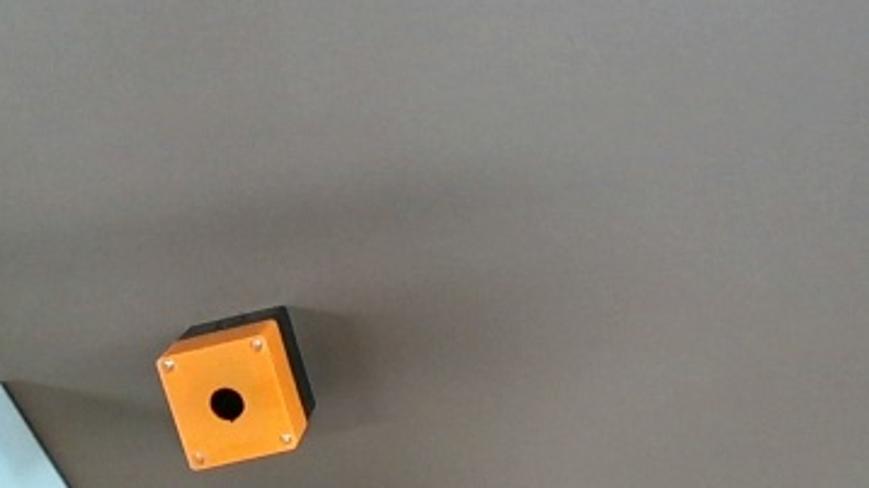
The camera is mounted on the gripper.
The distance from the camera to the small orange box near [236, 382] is 57.9 cm.
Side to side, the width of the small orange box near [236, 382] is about 8.6 cm.
